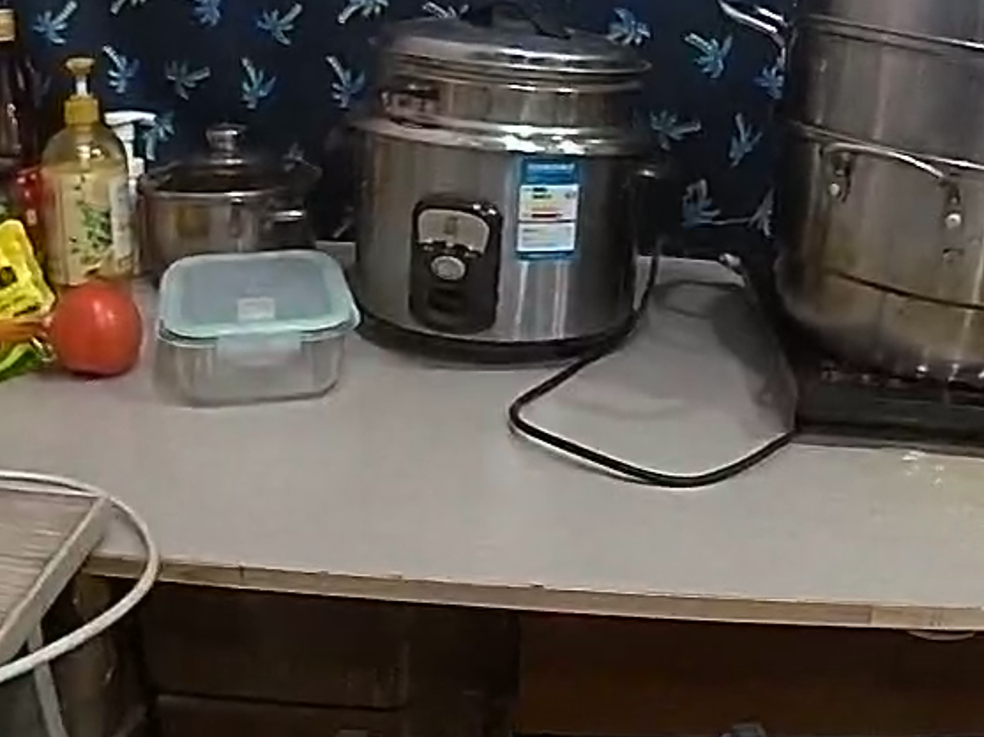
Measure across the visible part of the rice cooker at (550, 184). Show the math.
True size ≈ 25.0 cm
Opposite edges: (360, 187), (665, 183)
Apparent size = √((665 − 360)² + (187 − 183)²) = 305 px
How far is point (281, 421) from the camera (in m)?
0.760
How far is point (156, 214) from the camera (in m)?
0.968
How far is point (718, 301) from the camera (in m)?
1.066
